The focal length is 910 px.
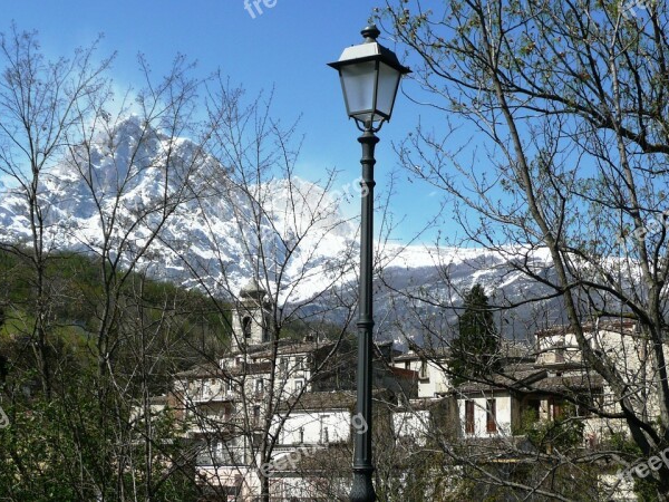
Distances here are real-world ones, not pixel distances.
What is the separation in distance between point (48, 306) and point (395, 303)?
6.27 m

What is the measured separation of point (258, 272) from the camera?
326 inches

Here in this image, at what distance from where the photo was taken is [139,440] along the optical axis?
963 centimetres

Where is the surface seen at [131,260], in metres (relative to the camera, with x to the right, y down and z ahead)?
(-2.95, 0.14, 13.14)

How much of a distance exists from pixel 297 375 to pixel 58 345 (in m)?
4.63

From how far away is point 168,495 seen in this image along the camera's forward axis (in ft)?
33.0

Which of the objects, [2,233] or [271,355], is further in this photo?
[2,233]

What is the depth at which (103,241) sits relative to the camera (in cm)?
1378

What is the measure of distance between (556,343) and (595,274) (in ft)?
2.43

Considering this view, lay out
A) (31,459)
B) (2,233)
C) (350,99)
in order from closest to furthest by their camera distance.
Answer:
(350,99)
(31,459)
(2,233)

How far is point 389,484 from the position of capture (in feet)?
36.9

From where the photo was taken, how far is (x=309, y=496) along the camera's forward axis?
11.5m

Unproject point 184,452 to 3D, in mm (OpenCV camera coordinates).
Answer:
(-1397, 1875, 8448)

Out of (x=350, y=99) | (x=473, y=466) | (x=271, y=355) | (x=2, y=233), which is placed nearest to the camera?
(x=350, y=99)

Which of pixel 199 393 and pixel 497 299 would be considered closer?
pixel 497 299

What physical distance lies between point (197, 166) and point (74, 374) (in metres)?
3.00

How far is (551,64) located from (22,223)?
1111cm

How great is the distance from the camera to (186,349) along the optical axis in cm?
905

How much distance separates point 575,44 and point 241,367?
4442 millimetres

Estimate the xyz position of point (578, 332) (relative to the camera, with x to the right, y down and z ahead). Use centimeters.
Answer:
(181, 61, 675)

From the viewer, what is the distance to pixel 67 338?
15.1m

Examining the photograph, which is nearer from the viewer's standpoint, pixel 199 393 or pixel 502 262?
pixel 502 262

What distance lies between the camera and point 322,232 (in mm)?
8890
